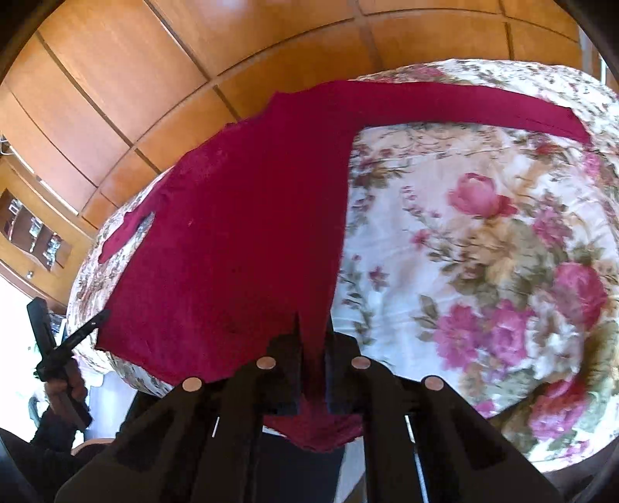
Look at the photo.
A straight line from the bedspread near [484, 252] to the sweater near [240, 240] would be 22.2 cm long.
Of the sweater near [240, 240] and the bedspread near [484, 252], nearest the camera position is the bedspread.
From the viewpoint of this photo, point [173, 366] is 17.4 cm away.
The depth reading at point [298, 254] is 19.7 cm.
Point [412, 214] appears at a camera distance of 18.9 cm.
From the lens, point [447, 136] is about 22.3 cm away.
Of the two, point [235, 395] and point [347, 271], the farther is point [347, 271].
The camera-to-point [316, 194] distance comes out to 22.9 cm.
